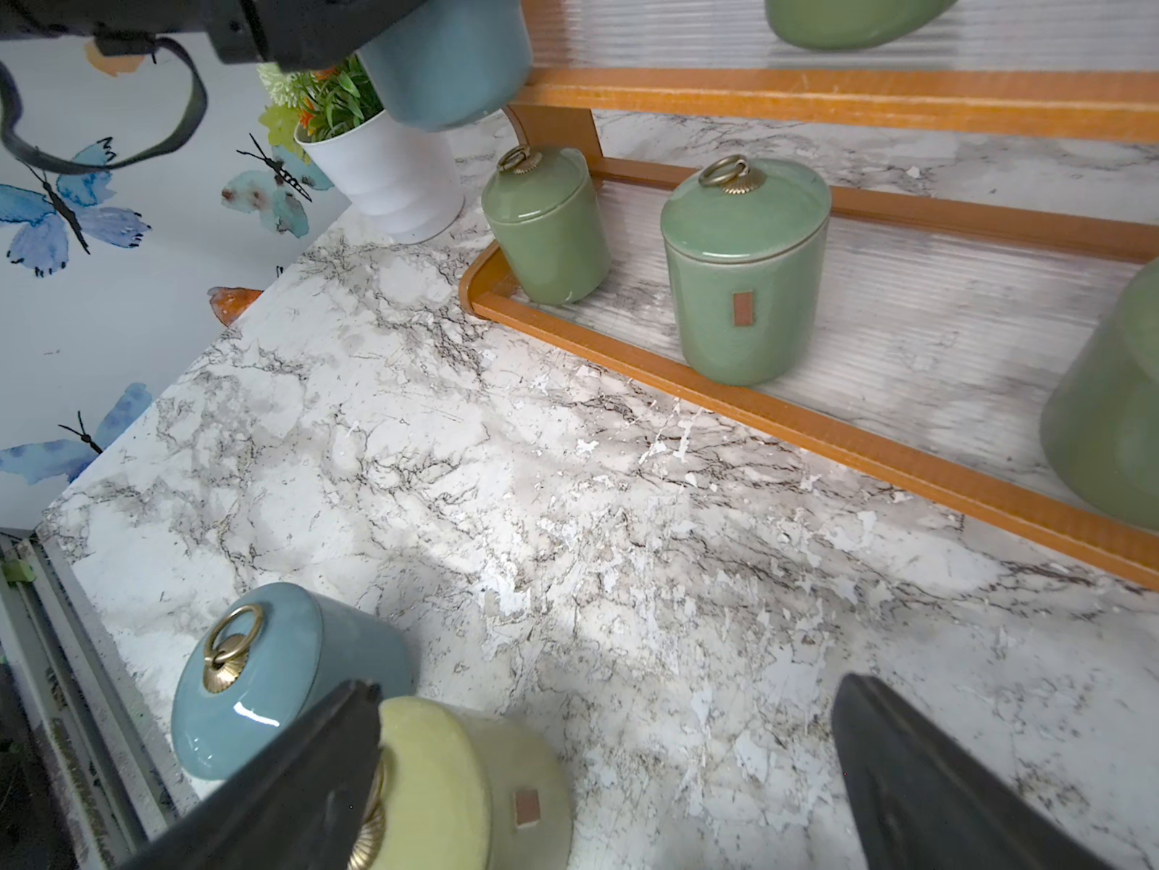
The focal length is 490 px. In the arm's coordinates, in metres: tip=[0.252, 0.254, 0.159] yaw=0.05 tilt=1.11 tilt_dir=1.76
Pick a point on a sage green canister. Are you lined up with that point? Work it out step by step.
Sage green canister: at (743, 222)
Going straight down, the gripper lands at: (690, 765)
Gap right in the image ~ 0.058 m
Gap up in the image ~ 0.185 m
Image right, in the arm's axes = (cos(yaw), sin(yaw)) = (cos(0.05), sin(0.05)) = (0.999, 0.050)
Image up, in the arm's axes = (-sin(yaw), cos(yaw)) = (-0.050, 0.999)
Move = gap right * image right + gap up * image up = 0.058 * (0.999, 0.050) + 0.185 * (-0.050, 0.999) = (0.049, 0.188) m
Target = tip + move = (0.252, 0.254) + (0.049, 0.188) = (0.301, 0.442) m
Distance to move = sqrt(0.049**2 + 0.188**2) = 0.194 m
Lined up (within 0.02 m)? 0.194 >= 0.02, so no
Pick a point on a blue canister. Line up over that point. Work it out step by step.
Blue canister: at (294, 641)
Going straight down, the gripper lands at: (690, 765)
Gap right in the image ~ -0.156 m
Gap up in the image ~ 0.039 m
Image right, in the arm's axes = (cos(yaw), sin(yaw)) = (cos(0.05), sin(0.05)) = (0.999, 0.050)
Image up, in the arm's axes = (-sin(yaw), cos(yaw)) = (-0.050, 0.999)
Move = gap right * image right + gap up * image up = -0.156 * (0.999, 0.050) + 0.039 * (-0.050, 0.999) = (-0.158, 0.031) m
Target = tip + move = (0.252, 0.254) + (-0.158, 0.031) = (0.094, 0.285) m
Distance to move = sqrt((-0.158)**2 + 0.031**2) = 0.161 m
Lined up before moving (within 0.02 m)? 0.161 >= 0.02, so no
